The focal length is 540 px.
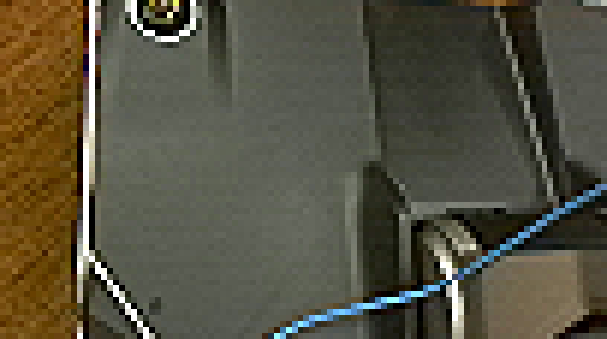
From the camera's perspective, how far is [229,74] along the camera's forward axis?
44.2cm

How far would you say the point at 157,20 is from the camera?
43.8 cm

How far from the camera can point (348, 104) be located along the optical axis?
450 millimetres

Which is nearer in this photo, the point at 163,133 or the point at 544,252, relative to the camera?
the point at 544,252

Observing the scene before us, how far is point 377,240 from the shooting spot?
1.357ft

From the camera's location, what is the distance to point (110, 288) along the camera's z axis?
0.390m

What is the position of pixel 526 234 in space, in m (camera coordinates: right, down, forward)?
(0.141, 0.042, 0.326)

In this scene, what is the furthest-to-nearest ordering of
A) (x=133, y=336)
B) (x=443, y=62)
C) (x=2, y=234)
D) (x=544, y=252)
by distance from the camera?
(x=2, y=234) → (x=443, y=62) → (x=133, y=336) → (x=544, y=252)

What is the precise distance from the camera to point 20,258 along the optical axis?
67.8 cm

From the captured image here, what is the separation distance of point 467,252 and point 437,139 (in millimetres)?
176

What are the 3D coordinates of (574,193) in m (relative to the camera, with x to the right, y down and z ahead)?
(0.263, 0.023, 0.497)

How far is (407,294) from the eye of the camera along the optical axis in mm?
379

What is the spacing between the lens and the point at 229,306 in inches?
15.67

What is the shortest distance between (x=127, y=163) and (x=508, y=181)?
0.342 meters

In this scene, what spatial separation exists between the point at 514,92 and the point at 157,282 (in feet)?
1.261

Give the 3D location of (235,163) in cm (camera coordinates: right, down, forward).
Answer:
(-5.1, -0.5, 42.5)

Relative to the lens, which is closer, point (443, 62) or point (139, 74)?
point (139, 74)

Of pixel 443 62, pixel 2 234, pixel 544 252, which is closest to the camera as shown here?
pixel 544 252

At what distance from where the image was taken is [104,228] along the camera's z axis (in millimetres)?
399

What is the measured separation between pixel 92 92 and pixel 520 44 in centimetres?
40.8

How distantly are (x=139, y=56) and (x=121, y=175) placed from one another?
93 millimetres

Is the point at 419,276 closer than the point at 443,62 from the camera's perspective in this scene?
Yes

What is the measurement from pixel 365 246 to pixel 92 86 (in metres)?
0.238
